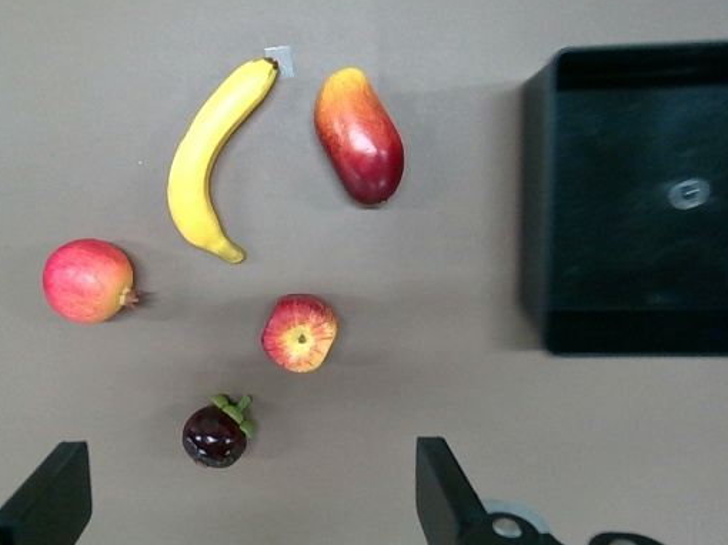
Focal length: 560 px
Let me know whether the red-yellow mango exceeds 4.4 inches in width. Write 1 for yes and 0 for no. 0
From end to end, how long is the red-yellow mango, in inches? Lengthwise, the red-yellow mango comes in at around 4.6 inches.
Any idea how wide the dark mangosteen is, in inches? The dark mangosteen is roughly 2.6 inches across.
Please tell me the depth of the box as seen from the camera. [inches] From where the picture was taken, the box is about 20.3 inches away.
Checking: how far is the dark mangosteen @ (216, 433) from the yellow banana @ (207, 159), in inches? Taking depth into account, the dark mangosteen and the yellow banana are 9.9 inches apart.
